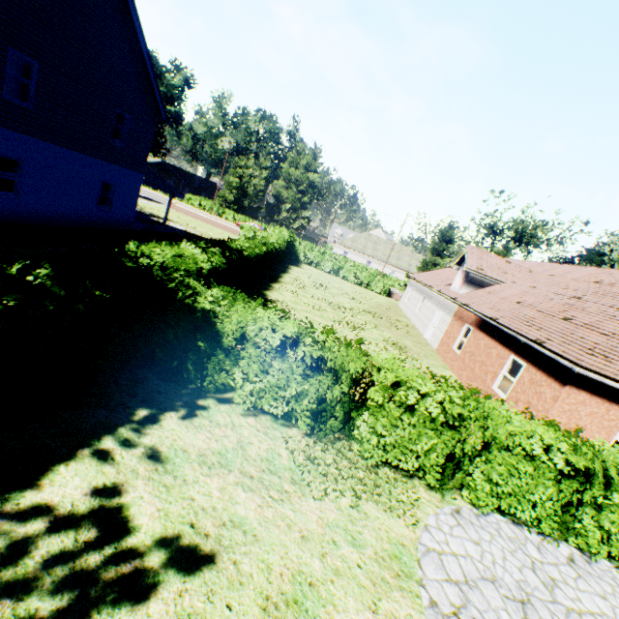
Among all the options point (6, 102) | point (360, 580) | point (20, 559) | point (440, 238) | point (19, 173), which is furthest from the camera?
point (440, 238)

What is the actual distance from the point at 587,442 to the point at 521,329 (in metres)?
6.72

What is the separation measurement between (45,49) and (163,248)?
988 centimetres

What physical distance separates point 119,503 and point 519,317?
50.0ft

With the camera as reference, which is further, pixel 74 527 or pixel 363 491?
pixel 363 491

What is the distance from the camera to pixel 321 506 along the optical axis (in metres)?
5.30

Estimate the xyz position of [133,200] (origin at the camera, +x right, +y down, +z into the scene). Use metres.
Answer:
(-10.68, -6.62, 18.83)

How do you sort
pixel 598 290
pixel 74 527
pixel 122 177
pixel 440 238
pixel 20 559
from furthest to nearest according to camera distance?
pixel 440 238, pixel 122 177, pixel 598 290, pixel 74 527, pixel 20 559

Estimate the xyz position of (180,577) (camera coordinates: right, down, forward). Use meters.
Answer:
(-1.51, 3.14, 3.62)

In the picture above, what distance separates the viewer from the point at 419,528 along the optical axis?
566 centimetres

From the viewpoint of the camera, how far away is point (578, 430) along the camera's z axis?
7.27 m

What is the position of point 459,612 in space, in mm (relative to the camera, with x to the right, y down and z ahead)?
(2170, 4374, 4465)

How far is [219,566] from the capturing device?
12.7 ft

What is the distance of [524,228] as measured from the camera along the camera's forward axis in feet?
169

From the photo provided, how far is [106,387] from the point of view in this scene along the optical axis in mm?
6031

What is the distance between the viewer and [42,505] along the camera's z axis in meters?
3.78

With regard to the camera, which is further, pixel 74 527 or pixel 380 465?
pixel 380 465

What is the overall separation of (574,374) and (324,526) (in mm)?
9052

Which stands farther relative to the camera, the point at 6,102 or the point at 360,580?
the point at 6,102

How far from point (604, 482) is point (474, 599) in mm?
3874

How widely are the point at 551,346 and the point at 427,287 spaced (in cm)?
1500

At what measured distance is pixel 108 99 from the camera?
14.6 metres

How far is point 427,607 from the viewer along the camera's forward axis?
4.36 meters
